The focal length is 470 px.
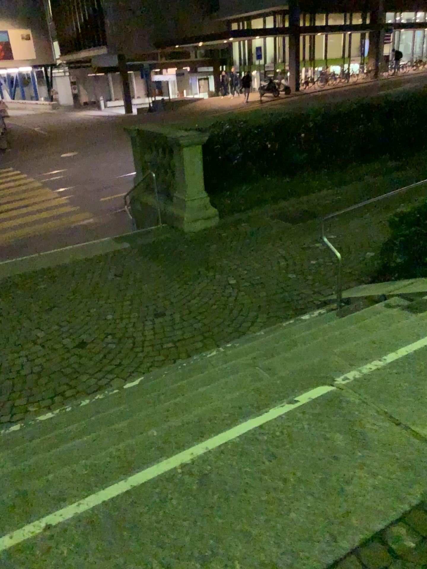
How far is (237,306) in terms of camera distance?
15.9ft

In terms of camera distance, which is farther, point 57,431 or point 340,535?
point 57,431

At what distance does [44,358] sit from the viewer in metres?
4.27

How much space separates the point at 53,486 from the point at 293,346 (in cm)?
178

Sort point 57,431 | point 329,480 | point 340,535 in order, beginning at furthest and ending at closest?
1. point 57,431
2. point 329,480
3. point 340,535

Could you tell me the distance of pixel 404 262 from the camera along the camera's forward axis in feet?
15.6

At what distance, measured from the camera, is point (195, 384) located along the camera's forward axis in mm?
3053

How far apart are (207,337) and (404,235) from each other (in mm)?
2261

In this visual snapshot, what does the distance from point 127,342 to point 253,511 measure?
9.63ft

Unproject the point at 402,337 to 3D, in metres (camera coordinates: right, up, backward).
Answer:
(1.13, -0.35, -2.82)

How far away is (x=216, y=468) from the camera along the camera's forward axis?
1842 mm

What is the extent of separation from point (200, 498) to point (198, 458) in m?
0.22

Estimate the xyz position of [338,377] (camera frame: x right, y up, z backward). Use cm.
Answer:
(63, -50, -239)

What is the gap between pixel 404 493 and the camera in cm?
166

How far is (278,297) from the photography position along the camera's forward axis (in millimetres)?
4895

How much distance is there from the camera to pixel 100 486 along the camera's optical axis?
1864mm

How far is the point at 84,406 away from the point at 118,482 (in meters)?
1.52

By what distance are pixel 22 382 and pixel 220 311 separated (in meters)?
1.95

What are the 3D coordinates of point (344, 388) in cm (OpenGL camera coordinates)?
(63, -52, -224)

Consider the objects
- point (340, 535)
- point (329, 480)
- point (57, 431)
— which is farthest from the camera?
point (57, 431)

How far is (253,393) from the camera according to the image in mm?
2543

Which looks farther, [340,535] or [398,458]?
[398,458]
